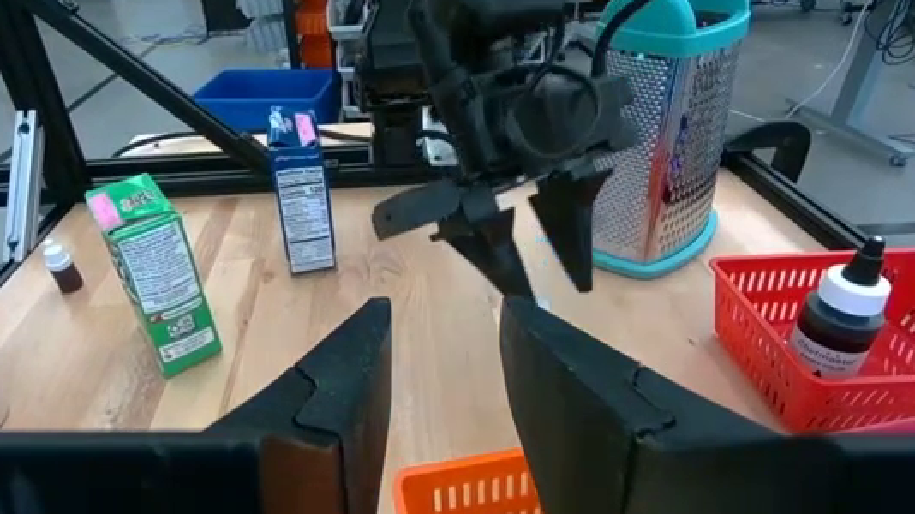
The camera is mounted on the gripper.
Carrying the orange tray seen at x=465, y=487 to the black dropper bottle seen at x=843, y=316 means a horizontal move to the right in the frame.
In image terms, the vertical direction the orange tray seen at x=465, y=487 must move to reach the black dropper bottle seen at x=843, y=316 is up.
